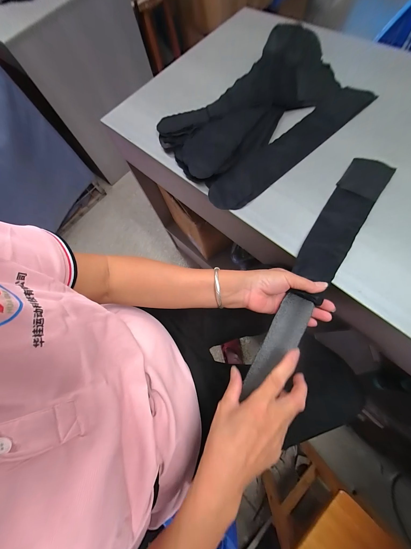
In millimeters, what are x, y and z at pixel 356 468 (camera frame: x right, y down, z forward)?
(579, 744, 803)

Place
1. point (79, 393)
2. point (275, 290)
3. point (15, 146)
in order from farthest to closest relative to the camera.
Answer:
point (15, 146)
point (275, 290)
point (79, 393)

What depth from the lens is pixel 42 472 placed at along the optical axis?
0.466ft

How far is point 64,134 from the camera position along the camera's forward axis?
1.045 m

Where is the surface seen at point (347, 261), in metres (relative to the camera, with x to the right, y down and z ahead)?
(0.241, -0.022, 0.354)

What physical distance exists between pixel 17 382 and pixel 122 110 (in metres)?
0.659

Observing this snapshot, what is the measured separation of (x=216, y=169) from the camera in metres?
0.430

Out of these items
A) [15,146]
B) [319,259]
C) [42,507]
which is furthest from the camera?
[15,146]

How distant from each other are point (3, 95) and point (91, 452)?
1.220m

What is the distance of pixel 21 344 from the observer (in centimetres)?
17.0

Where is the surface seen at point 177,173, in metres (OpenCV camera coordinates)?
(-0.065, -0.230, 0.476)

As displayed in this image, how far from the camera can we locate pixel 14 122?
0.828m

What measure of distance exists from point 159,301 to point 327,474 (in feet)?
2.461

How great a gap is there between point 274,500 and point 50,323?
2.954 feet

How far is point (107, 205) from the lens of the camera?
4.519 ft

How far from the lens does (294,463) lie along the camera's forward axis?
2.664 feet

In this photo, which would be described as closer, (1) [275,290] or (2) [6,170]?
(1) [275,290]

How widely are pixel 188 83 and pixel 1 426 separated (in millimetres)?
757

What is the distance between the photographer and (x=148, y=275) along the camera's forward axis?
315 mm

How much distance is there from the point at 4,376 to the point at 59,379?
0.039 metres

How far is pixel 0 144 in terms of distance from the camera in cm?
84.9

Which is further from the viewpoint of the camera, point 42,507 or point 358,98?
point 358,98
